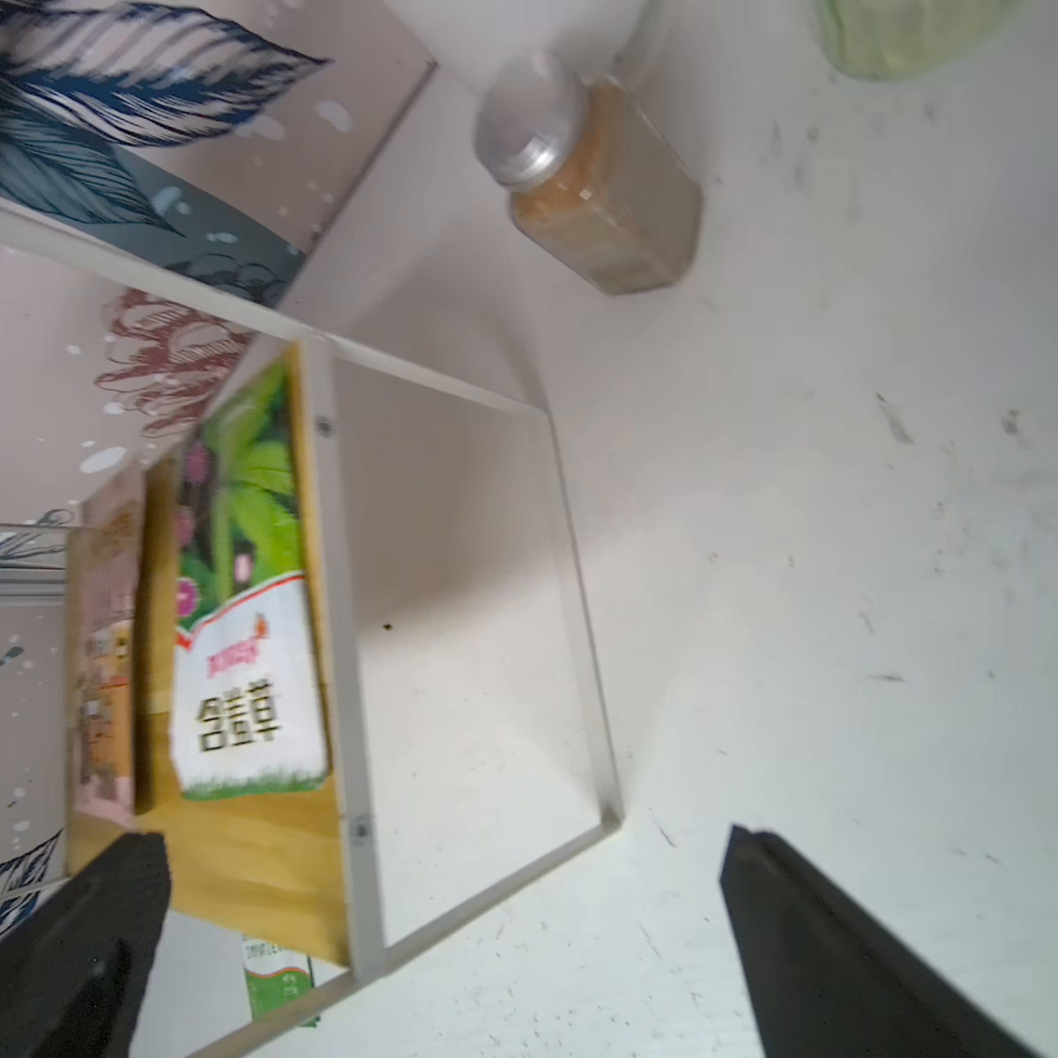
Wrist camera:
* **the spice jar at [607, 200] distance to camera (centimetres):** 23
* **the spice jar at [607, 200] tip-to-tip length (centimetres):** 12
